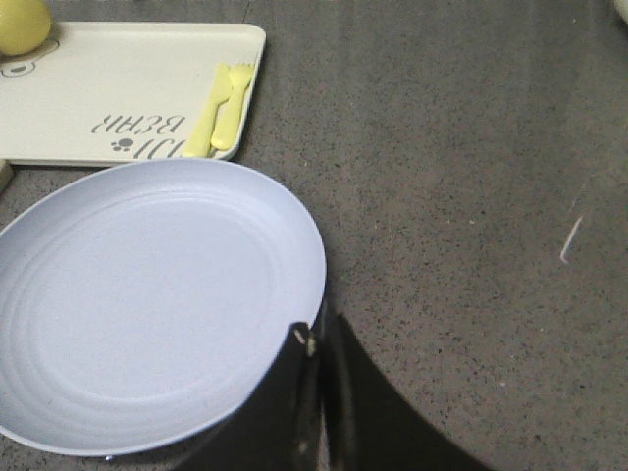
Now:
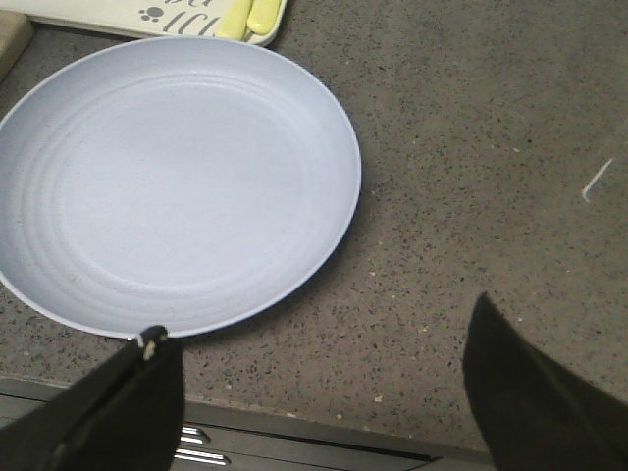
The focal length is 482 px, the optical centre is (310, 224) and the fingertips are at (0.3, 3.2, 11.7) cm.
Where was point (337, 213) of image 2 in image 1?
[307, 303]
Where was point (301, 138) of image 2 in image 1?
[268, 237]
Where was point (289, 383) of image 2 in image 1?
out of view
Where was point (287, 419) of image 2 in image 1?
out of view
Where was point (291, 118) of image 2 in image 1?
[257, 219]
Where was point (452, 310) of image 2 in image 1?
[434, 384]
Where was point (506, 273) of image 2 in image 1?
[481, 339]
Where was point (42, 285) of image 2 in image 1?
[18, 412]
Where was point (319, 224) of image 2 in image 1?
[291, 315]
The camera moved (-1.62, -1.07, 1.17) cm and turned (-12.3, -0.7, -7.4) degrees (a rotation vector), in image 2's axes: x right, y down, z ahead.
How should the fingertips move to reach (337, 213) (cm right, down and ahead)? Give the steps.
In image 1: (307, 303)
Lens distortion: small
Without the rotation = (307, 303) rotated by (12.3, 0.7, 7.4) degrees = (310, 198)
Disparity in x = 310 − 337 = -27 px
Pixels from centre = 310 − 310 = 0 px
Depth = (focal length × move right − pixels from centre × move ahead) ÷ disparity = (482 × (-1.62) − 0 × 1.17) ÷ (-27) = (-780.84 − 0) ÷ (-27) = -780.84 ÷ (-27) = 28.9 cm
Right of the camera = (x − centre x) × depth ÷ focal length = (337 − 310) × 28.9 ÷ 482 = 1.6 cm
Down from the camera = (y − centre y) × depth ÷ focal length = (213 − 224) × 28.9 ÷ 482 = -0.7 cm
From the fingertips = (right, down, depth) − fingertips = (1.6, -0.7, 28.9) − (0.3, 3.2, 11.7) = (1.3, -3.9, 17.2) cm
Between the fingers? no
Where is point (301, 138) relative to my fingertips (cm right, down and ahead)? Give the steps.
In image 1: (268, 237)
Lens distortion: small
Without the rotation = (268, 237) rotated by (12.3, 0.7, 7.4) degrees = (279, 127)
Disparity in x = 279 − 301 = -22 px
Pixels from centre = 279 − 310 = -31 px
Depth = (focal length × move right − pixels from centre × move ahead) ÷ disparity = (482 × (-1.62) − (-31) × 1.17) ÷ (-22) = (-780.84 − (-36.27)) ÷ (-22) = -744.57 ÷ (-22) = 33.8 cm
Right of the camera = (x − centre x) × depth ÷ focal length = (301 − 310) × 33.8 ÷ 482 = -0.6 cm
Down from the camera = (y − centre y) × depth ÷ focal length = (138 − 224) × 33.8 ÷ 482 = -6.0 cm
From the fingertips = (right, down, depth) − fingertips = (-0.6, -6.0, 33.8) − (0.3, 3.2, 11.7) = (-0.9, -9.2, 22.1) cm
Between the fingers? no
